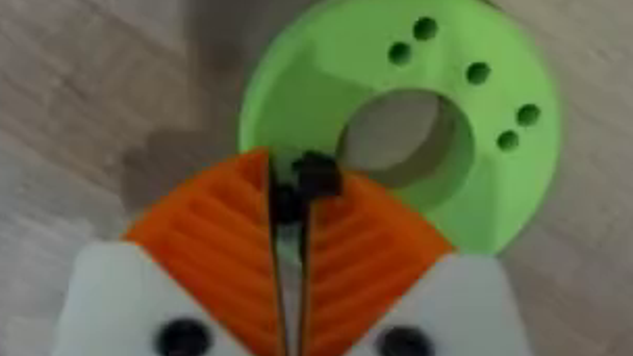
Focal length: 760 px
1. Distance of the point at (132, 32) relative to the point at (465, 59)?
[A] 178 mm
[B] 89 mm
[B] 89 mm
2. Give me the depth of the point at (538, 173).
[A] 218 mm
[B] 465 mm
[A] 218 mm
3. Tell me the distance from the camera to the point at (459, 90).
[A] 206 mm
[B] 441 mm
[A] 206 mm
